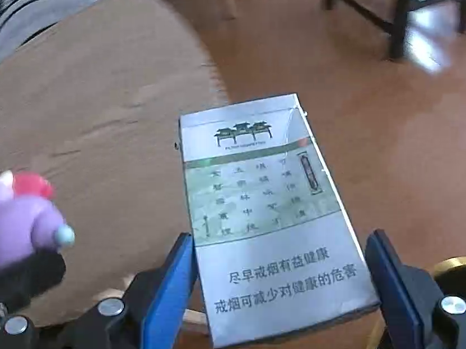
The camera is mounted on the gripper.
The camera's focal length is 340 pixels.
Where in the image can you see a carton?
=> (270, 225)
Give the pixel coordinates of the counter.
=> (57, 136)
